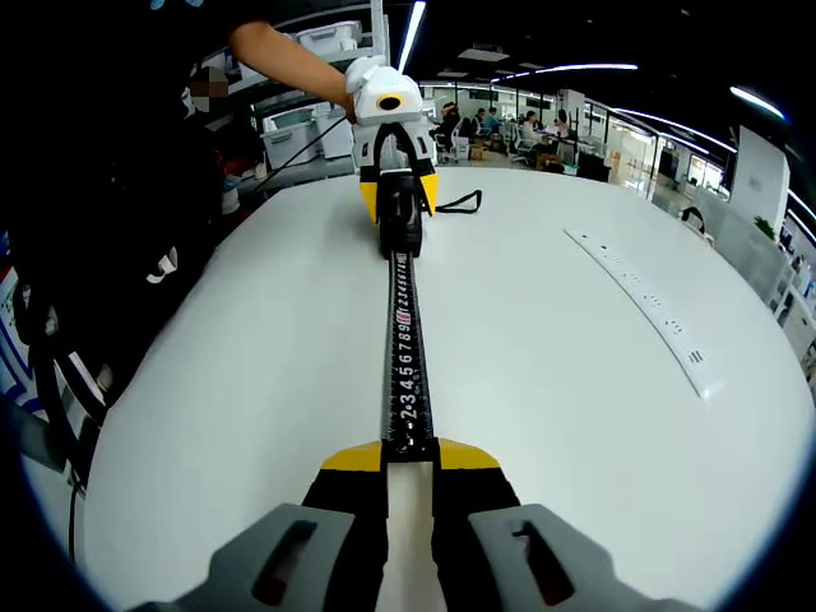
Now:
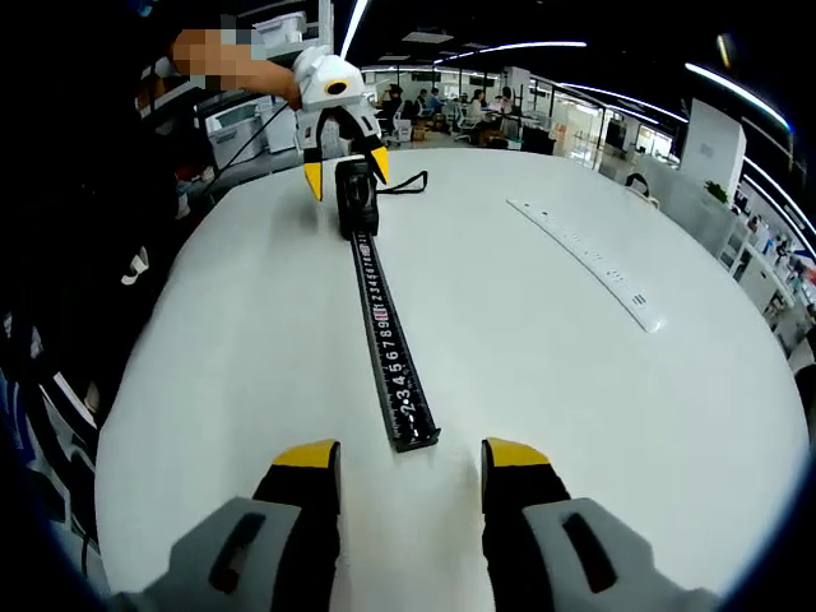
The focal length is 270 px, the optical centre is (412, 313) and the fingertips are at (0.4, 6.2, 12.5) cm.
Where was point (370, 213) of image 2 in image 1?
[412, 232]
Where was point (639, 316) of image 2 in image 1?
[693, 376]
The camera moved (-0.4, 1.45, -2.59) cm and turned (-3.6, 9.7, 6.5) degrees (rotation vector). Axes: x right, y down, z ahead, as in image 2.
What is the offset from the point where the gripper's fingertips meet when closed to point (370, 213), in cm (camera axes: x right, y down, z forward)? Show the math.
In image 1: (412, 232)
Lens distortion: too large to triangulate
Depth by eye ~ 28.4 cm
Right of the camera ~ -4.7 cm
Down from the camera ~ -11.2 cm
Offset = (right, down, depth) - fingertips = (-4.7, -11.2, 28.4) - (0.4, 6.2, 12.5) = (-5.1, -17.4, 15.9) cm
Between the fingers? no
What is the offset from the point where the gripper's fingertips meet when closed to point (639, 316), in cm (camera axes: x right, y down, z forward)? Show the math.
In image 1: (693, 376)
Lens distortion: too large to triangulate
Depth by eye ~ 20.9 cm
Right of the camera ~ 23.8 cm
Down from the camera ~ 0.3 cm
Offset = (right, down, depth) - fingertips = (23.8, 0.3, 20.9) - (0.4, 6.2, 12.5) = (23.4, -5.9, 8.4) cm
Between the fingers? no
